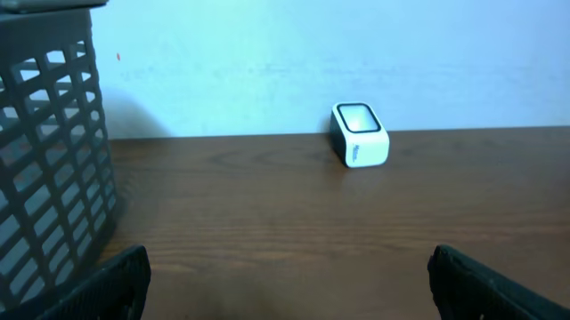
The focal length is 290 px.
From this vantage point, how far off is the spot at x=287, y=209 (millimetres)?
Around 443 millimetres.
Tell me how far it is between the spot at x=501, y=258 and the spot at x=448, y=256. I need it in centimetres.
It's about 39.6 centimetres.
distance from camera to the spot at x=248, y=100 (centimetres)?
Approximately 60.8 centimetres.
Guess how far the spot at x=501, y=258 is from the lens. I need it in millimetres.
Maybe 382 millimetres.
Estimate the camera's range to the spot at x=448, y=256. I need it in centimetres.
8.3 centimetres from the camera.
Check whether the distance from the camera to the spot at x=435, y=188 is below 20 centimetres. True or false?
false
